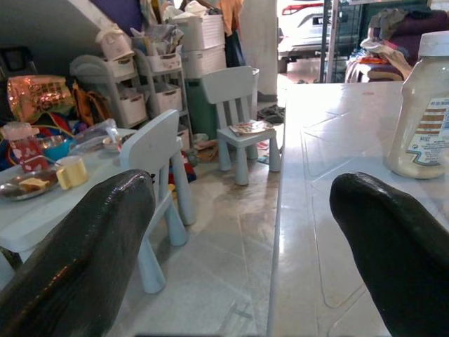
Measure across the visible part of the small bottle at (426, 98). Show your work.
True span ≈ 13.8 cm
Endpoints: (413, 177), (437, 32)
Apparent span = √((437 - 413)² + (177 - 32)²) = 147 px
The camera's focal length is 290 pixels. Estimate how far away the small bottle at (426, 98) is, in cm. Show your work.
Distance = focal length × true span / apparent span = 290 × 13.8 / 147 = 27.2 cm
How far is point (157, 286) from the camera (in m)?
1.045
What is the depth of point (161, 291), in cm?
105.2
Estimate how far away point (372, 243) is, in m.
0.079
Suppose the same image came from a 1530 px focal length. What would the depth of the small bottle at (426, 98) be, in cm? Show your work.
Distance = focal length × true span / apparent span = 1530 × 13.8 / 147 = 143.6 cm
